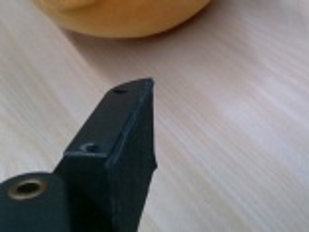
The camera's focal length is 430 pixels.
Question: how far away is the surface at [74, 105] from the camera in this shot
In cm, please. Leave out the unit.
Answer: 23.0

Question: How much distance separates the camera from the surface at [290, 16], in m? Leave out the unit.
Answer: 0.242

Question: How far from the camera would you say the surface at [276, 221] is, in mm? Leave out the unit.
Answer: 171

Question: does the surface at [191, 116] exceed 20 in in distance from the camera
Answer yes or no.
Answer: no

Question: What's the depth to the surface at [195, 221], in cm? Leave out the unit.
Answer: 17.8

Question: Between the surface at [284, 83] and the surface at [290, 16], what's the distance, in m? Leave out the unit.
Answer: 0.054

